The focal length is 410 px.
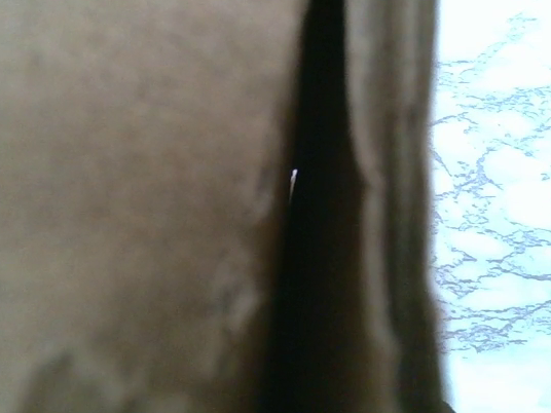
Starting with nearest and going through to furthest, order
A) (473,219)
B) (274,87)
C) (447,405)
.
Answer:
(447,405) → (473,219) → (274,87)

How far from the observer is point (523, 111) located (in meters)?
0.199

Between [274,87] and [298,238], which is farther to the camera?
[274,87]

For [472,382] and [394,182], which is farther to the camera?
[394,182]

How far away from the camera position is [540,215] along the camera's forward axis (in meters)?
0.183

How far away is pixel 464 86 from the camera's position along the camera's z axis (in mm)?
203

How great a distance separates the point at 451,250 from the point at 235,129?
0.368 ft

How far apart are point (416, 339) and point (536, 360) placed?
0.045 m

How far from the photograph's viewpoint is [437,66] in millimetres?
208

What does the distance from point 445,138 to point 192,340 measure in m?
0.146

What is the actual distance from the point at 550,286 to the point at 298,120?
0.432 ft

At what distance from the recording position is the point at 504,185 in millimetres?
187

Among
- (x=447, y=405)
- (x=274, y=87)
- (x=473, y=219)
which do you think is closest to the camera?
(x=447, y=405)

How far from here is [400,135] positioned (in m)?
0.206

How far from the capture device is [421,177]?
196 mm

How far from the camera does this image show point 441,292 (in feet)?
0.566

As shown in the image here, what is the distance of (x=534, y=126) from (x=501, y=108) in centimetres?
1.7

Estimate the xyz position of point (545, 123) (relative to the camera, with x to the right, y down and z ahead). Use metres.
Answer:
(0.131, -0.040, 0.198)

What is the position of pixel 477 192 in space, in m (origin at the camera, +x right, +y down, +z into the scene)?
(0.092, -0.006, 0.186)

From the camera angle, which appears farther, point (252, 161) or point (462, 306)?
point (252, 161)

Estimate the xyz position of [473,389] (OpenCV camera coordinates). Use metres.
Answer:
(0.077, 0.071, 0.160)

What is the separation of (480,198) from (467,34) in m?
0.093

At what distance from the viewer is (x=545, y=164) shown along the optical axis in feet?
0.626
